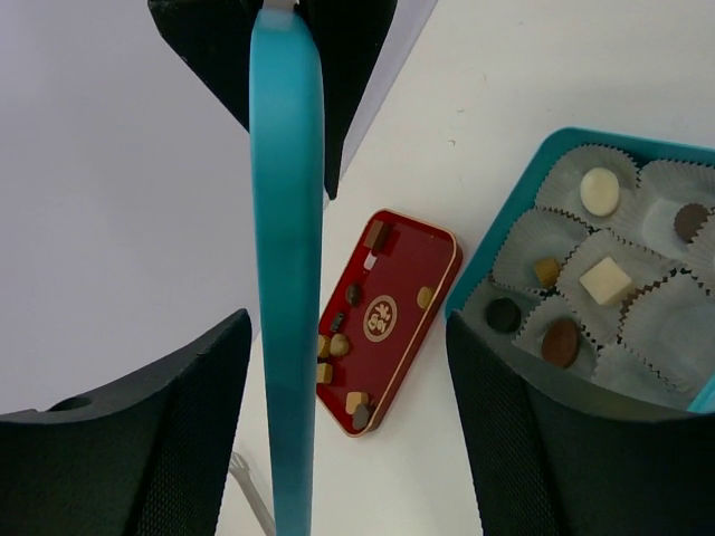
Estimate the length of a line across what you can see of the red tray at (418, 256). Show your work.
Real span ≈ 23.9 cm
Edge pixels: (330, 412), (424, 223)
Span in pixels = √((424 - 330)² + (412 - 223)²) = 211 px
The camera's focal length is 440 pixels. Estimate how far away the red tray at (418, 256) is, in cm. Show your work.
Depth = focal length × real span / span in pixels = 440 × 23.9 / 211 = 49.8 cm
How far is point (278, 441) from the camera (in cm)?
11.7
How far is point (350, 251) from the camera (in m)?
0.608
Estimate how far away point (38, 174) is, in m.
0.532
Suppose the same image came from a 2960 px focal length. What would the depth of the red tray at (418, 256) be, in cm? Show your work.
Depth = focal length × real span / span in pixels = 2960 × 23.9 / 211 = 335.3 cm
